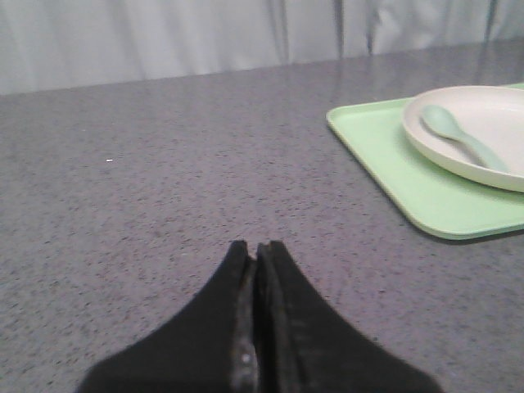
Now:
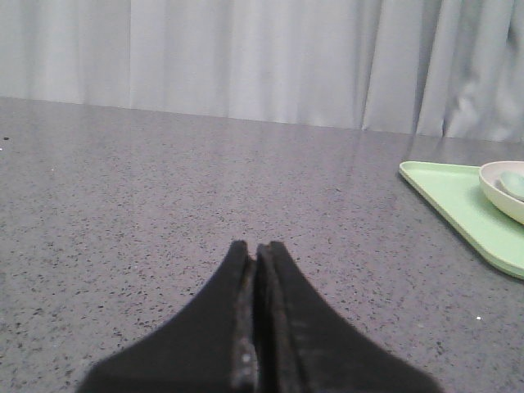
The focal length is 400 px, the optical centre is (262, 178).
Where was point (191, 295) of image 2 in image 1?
hidden
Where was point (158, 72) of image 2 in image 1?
[52, 44]
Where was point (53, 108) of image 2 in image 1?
out of view
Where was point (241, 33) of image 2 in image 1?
out of view
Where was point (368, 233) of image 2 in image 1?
[305, 216]
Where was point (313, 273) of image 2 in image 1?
hidden
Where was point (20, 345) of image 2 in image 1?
out of view
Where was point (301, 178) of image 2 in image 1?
[234, 155]
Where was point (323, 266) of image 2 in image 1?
hidden
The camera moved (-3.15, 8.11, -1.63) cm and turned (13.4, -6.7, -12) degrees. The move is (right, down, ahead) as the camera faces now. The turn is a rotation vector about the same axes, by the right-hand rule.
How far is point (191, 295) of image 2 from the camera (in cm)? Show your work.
In image 1: hidden, so can't triangulate
Estimated depth ≈ 25.8 cm
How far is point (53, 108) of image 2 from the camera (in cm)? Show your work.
In image 1: out of view, so can't triangulate
Estimated depth ≈ 69.7 cm
